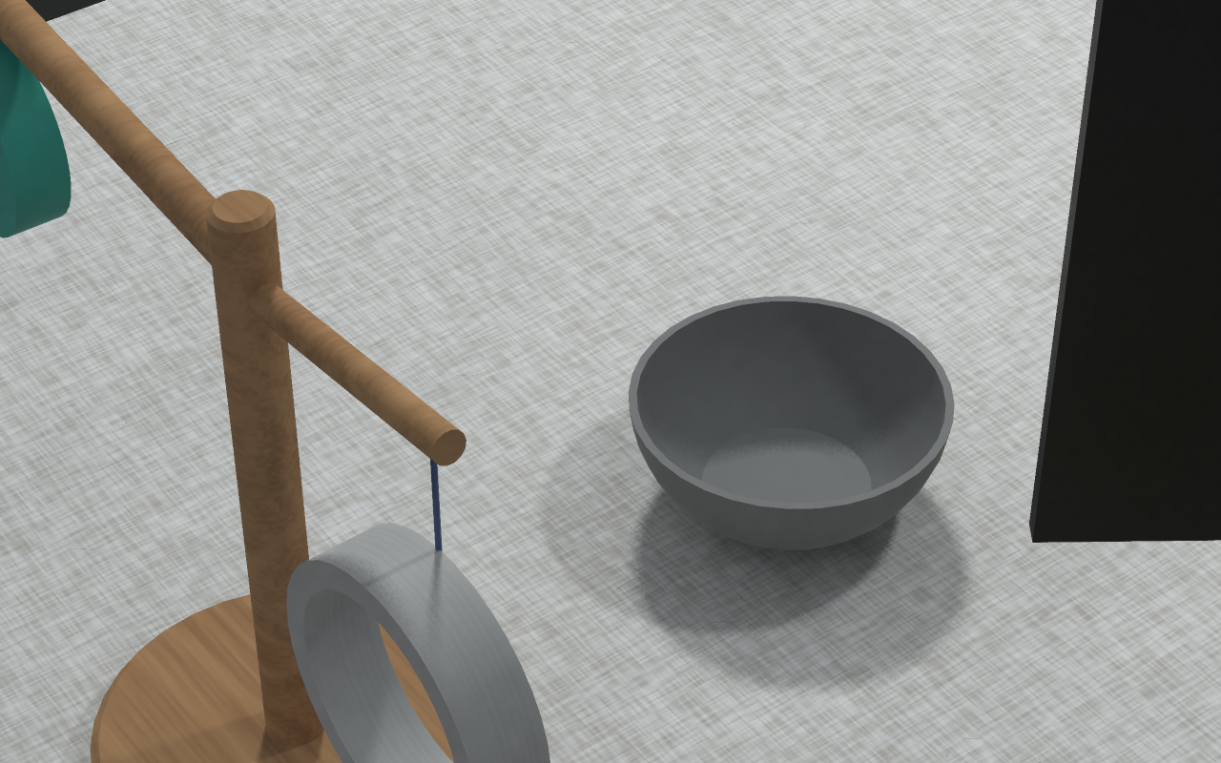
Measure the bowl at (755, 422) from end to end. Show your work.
Actual size ~ 11.1 cm
Opposite edges: (631, 422), (952, 422)
Apparent size = 952 - 631 = 321 px
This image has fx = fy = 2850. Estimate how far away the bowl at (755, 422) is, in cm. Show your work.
Depth = focal length * actual size / apparent size = 2850 * 11.1 / 321 = 98.6 cm
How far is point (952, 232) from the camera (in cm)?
114.5
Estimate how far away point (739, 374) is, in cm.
104.7
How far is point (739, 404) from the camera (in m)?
1.047
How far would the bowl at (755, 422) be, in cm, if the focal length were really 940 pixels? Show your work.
Depth = focal length * actual size / apparent size = 940 * 11.1 / 321 = 32.5 cm
